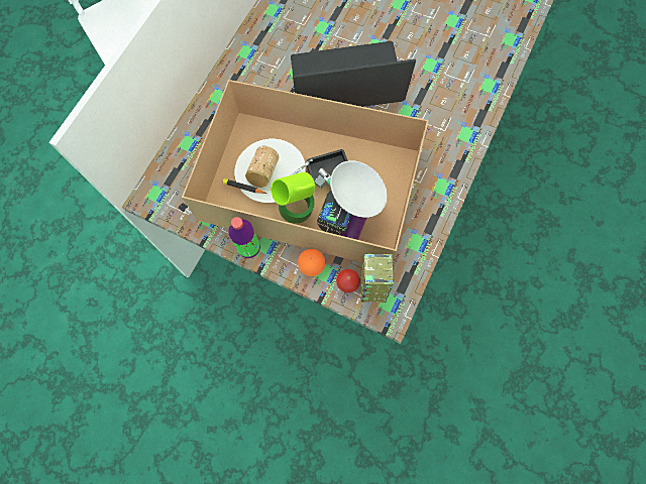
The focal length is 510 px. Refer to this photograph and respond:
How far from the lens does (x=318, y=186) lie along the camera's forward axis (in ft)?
5.036

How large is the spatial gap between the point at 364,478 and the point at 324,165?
4.141 feet

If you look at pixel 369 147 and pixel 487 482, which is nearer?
pixel 369 147

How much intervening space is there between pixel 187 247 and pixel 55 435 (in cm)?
97.5

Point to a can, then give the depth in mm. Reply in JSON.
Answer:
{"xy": [261, 166], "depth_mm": 1499}

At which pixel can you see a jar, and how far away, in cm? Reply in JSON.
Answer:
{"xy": [333, 216], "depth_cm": 136.9}

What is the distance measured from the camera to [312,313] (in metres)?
2.259

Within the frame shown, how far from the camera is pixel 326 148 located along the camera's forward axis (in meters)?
1.619

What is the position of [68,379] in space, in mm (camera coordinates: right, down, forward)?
(-1121, 607, 2180)

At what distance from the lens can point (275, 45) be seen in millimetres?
1763

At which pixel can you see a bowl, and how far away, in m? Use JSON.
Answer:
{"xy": [358, 189], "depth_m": 1.431}

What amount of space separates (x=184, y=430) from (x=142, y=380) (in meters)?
0.282

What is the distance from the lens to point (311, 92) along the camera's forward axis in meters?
1.539

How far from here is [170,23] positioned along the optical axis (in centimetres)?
141.8

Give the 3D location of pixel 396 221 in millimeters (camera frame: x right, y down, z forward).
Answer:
(216, -61, 1531)

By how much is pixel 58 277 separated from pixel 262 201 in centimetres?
136.8

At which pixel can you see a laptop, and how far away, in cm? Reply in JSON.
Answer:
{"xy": [354, 80], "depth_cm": 150.7}

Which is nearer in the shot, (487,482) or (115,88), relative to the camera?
(115,88)

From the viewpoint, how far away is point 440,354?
86.21 inches

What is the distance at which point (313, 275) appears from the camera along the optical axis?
1446mm

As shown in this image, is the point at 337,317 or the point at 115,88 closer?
the point at 115,88
